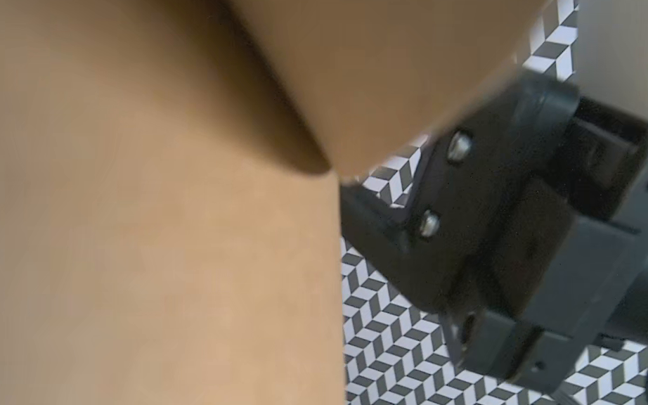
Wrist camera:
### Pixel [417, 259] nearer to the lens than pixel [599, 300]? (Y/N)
N

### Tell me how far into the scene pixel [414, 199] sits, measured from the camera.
About 14.7 cm.

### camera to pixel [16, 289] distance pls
Around 3.9 cm.

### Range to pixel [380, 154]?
About 6.6 cm.

